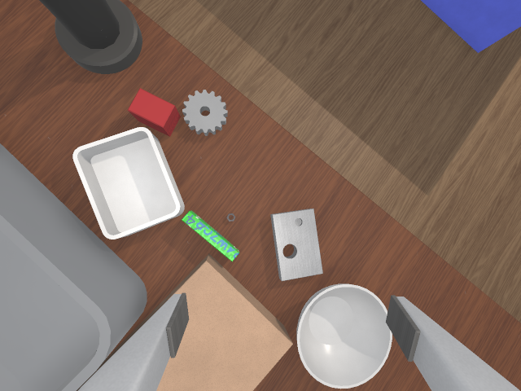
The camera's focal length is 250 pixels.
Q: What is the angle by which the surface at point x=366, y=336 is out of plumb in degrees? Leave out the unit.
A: 37
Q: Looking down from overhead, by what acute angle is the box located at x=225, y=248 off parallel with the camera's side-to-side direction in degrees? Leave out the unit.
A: 40
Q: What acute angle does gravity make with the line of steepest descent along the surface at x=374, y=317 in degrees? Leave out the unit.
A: 27
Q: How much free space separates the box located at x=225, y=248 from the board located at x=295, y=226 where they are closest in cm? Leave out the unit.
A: 4.7
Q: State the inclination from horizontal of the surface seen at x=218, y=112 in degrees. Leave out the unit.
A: 1
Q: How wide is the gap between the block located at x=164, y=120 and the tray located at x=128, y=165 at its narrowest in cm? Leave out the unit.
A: 0.8
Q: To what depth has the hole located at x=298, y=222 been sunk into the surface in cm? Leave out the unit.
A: 0.5
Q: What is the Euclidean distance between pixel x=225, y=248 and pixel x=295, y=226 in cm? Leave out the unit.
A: 9.2
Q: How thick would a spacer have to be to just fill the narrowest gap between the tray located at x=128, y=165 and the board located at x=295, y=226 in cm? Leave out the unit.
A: 10.9
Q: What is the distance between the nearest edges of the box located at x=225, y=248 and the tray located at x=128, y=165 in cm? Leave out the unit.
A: 0.7
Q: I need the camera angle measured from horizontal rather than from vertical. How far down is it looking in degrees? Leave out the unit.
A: 82
